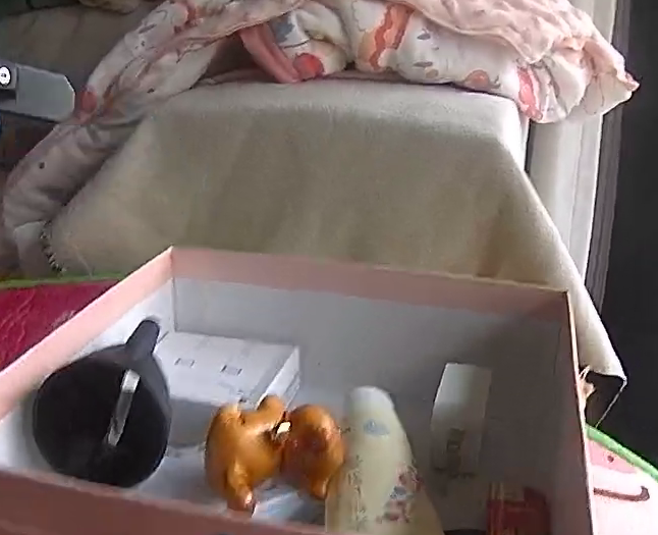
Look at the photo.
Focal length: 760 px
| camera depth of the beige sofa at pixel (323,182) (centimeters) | 48.4 |
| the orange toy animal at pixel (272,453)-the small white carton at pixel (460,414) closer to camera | orange toy animal |
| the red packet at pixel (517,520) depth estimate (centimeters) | 25.5 |
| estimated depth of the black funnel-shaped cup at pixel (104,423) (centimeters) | 24.3 |
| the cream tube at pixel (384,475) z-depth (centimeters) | 26.0 |
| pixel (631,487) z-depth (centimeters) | 30.4 |
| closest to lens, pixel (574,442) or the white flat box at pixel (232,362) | pixel (574,442) |
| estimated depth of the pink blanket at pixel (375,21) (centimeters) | 50.3 |
